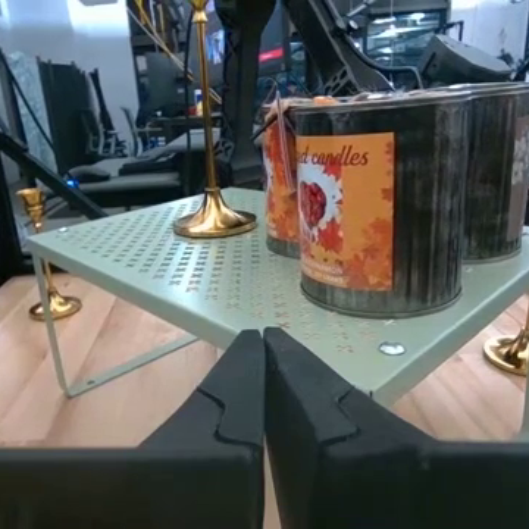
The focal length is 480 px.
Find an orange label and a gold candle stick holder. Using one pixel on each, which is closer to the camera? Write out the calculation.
Orange label: pixel (346, 162), depth ≈ 17.1 cm
Gold candle stick holder: pixel (506, 347), depth ≈ 44.9 cm
Comparison: 17.1 < 44.9
Closer: orange label
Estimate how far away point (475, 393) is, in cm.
39.9
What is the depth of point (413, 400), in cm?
39.7
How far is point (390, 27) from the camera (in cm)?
339.8
